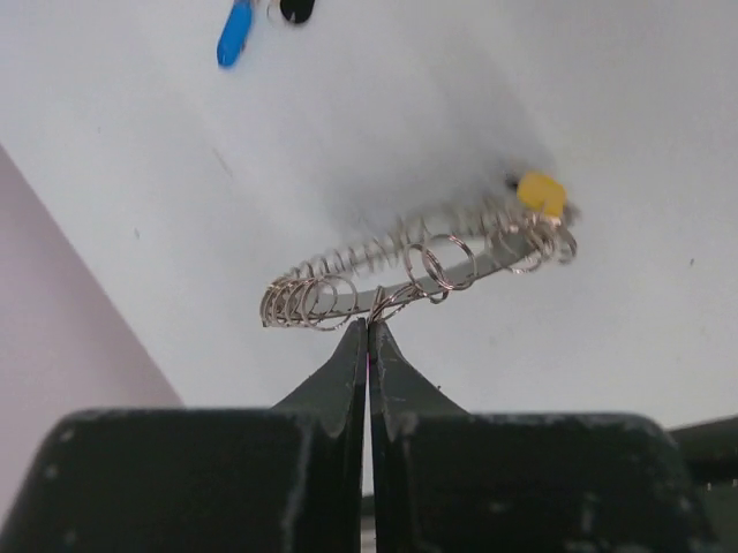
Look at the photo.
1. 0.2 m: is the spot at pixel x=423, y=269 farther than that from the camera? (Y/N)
Y
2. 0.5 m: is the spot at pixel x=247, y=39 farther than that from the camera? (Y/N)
N
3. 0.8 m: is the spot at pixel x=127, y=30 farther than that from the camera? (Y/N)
N
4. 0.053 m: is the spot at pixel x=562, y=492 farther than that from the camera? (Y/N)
N
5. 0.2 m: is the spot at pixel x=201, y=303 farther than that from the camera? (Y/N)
Y
